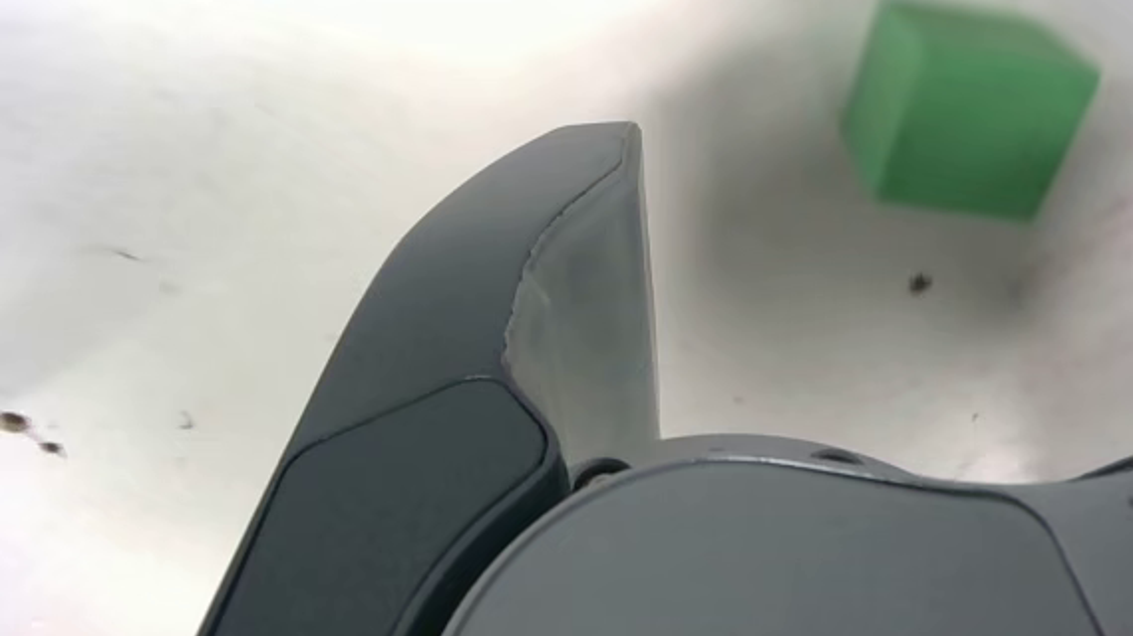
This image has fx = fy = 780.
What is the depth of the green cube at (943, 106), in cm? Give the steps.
True span ≈ 5.4 cm
Endpoints: (852, 90), (1077, 130)
Span in the image = √((1077 − 852)² + (130 − 90)²) = 229 px
Distance = focal length × true span / span in the image = 780 × 5.4 / 229 = 18.4 cm
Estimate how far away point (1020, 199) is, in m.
0.186
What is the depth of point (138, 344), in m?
0.267
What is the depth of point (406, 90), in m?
0.214
